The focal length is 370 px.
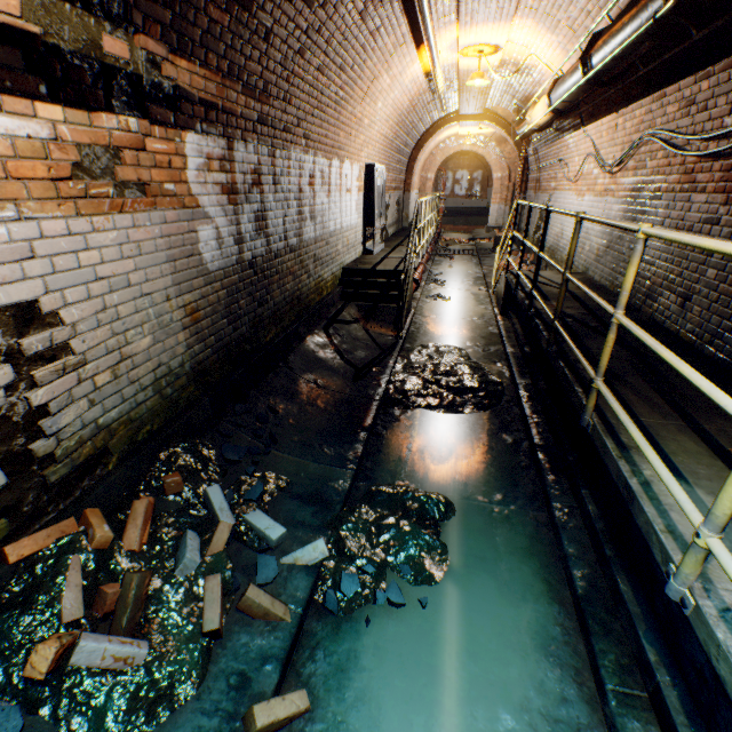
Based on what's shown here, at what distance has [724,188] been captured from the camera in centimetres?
341

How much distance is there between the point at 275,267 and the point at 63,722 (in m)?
4.07

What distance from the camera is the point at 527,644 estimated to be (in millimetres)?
2160

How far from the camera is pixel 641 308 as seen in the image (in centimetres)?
474

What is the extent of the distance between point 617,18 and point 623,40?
0.44 meters

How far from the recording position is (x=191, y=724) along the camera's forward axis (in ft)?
5.68

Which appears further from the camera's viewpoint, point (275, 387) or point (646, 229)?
point (275, 387)

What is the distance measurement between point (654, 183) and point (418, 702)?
5.95 meters

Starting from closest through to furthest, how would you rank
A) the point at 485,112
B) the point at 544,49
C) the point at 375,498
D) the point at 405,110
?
the point at 375,498 < the point at 544,49 < the point at 405,110 < the point at 485,112

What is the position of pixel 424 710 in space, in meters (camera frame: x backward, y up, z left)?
(-1.89, -1.78, -0.30)

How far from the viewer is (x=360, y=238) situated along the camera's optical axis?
28.2ft

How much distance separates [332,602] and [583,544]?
1.81 m

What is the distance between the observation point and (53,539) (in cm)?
200

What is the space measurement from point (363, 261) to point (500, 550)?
6549 mm

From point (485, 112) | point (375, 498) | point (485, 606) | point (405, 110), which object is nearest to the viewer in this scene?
point (485, 606)

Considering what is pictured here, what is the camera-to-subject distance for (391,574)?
2553 millimetres

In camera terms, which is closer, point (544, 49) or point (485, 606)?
point (485, 606)

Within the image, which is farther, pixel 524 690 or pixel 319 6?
pixel 319 6

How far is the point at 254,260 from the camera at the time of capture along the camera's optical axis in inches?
160

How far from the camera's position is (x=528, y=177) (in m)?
13.0

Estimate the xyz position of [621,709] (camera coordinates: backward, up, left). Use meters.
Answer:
(-1.79, -1.68, -1.25)

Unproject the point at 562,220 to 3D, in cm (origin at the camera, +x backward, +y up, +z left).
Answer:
(-862, 344, -462)

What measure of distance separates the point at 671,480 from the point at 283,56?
4.74 metres
